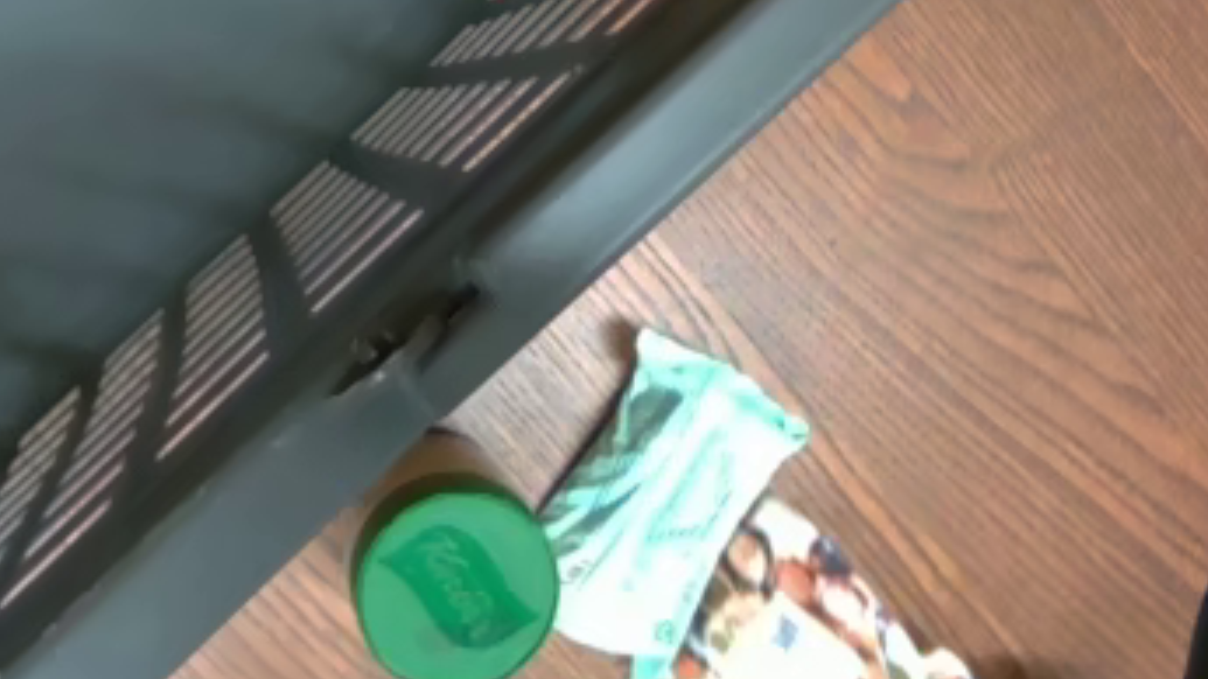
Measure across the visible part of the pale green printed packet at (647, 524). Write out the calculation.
True size ≈ 12.0 cm
Opposite edges: (583, 641), (734, 368)
Size in the image = √((734 - 583)² + (641 - 368)²) = 312 px
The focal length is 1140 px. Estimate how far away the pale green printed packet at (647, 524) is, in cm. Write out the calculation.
Distance from the camera = focal length · true size / size in the image = 1140 · 12.0 / 312 = 43.8 cm
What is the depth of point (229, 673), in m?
0.43
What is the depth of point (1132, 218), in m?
0.49
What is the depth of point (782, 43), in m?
0.17
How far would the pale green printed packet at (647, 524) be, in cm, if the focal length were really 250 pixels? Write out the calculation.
Distance from the camera = focal length · true size / size in the image = 250 · 12.0 / 312 = 9.6 cm
